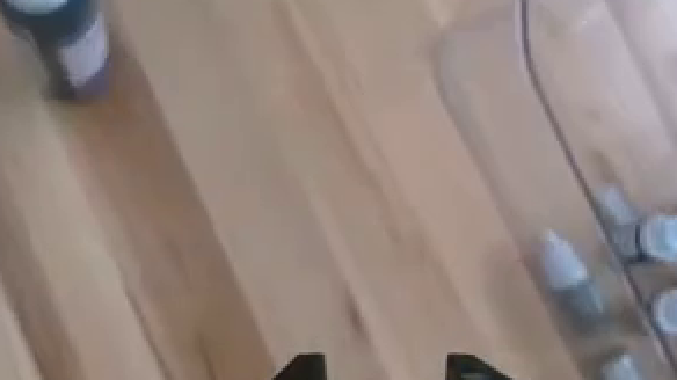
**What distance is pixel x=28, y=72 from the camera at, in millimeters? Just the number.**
317

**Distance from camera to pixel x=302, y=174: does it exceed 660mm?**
No

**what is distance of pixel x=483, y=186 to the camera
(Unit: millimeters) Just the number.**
350

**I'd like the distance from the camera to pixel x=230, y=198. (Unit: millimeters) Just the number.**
324

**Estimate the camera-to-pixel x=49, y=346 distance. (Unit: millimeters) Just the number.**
295

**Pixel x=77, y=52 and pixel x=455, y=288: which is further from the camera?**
pixel x=455, y=288

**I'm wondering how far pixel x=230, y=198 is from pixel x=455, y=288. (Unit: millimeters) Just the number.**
108

